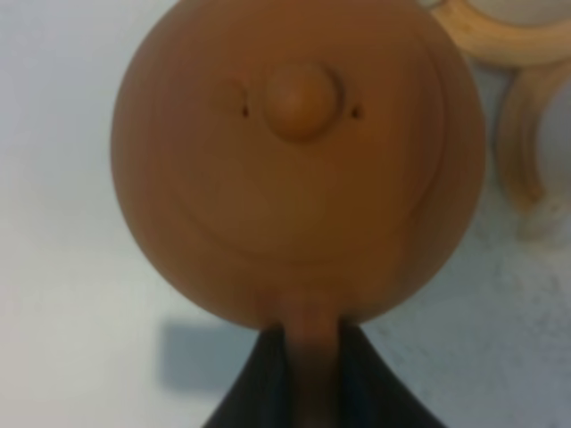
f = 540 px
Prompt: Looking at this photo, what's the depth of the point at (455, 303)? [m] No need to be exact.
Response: 0.18 m

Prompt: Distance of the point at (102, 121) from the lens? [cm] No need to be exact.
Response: 17 cm

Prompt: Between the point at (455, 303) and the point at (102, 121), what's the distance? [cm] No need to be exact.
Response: 13 cm

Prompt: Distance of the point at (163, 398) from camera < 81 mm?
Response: No

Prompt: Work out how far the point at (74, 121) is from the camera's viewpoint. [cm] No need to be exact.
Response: 17 cm

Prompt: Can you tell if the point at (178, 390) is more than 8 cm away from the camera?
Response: Yes

